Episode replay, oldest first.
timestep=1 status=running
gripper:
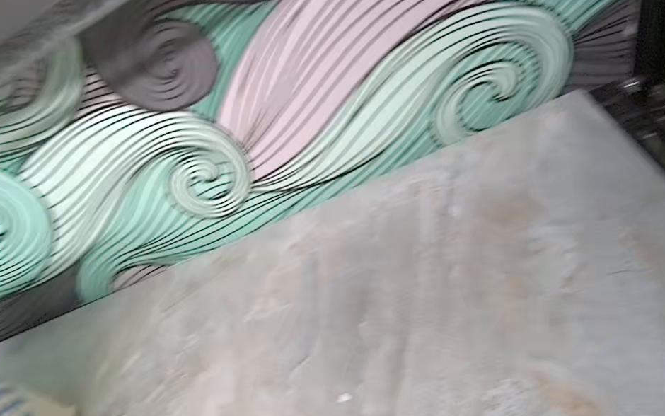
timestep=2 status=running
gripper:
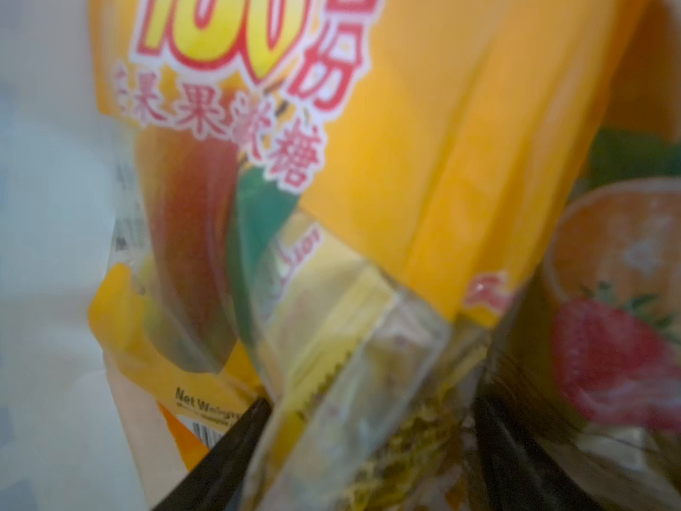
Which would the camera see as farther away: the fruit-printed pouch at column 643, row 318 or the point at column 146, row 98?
point at column 146, row 98

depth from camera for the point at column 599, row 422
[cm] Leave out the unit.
6

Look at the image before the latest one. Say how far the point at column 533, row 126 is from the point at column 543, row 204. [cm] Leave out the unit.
10

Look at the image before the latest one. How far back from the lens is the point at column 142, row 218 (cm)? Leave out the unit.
61

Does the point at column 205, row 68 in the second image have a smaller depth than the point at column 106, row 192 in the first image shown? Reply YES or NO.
YES

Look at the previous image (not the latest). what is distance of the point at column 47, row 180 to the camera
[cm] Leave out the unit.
55

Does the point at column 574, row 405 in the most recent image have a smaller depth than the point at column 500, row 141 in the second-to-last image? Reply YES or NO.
YES

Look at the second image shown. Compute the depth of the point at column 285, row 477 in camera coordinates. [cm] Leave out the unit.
6

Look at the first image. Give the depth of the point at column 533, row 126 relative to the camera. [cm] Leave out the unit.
58

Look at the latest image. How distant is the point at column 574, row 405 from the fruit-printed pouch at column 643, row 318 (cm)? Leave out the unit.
2

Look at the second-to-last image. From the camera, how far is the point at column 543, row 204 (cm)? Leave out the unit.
51

